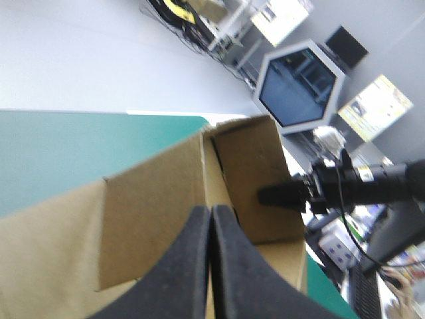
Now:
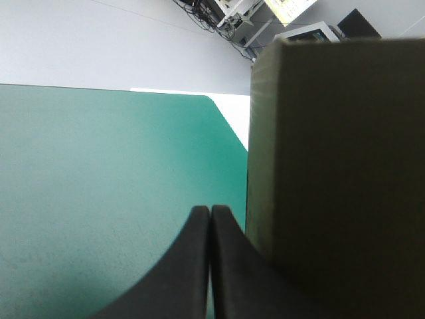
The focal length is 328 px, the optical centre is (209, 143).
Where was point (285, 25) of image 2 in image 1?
[274, 45]
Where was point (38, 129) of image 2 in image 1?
[37, 151]
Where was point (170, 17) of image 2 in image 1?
[163, 42]
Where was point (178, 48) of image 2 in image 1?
[172, 72]
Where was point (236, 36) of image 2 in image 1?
[227, 58]
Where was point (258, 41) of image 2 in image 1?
[250, 62]
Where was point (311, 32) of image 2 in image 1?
[301, 50]
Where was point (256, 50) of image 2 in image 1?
[249, 71]
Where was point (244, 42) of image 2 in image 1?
[235, 64]
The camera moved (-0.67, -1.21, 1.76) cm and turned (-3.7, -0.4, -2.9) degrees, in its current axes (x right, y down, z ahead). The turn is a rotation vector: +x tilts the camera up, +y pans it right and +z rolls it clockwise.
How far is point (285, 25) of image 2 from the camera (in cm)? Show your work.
Match in image 1: (274, 45)
Lens distortion: small
Without the rotation = (274, 45) rotated by (3.7, 0.4, 2.9) degrees = (283, 25)
Parallax in x = 283 - 285 = -2 px, too small to triangulate
Estimated depth ≈ 333.4 cm
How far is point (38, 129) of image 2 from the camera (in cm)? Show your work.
Match in image 1: (37, 151)
Lens distortion: small
Without the rotation = (37, 151) rotated by (3.7, 0.4, 2.9) degrees = (40, 121)
Parallax in y = 121 - 129 = -8 px, too small to triangulate
Estimated depth ≈ 48.4 cm
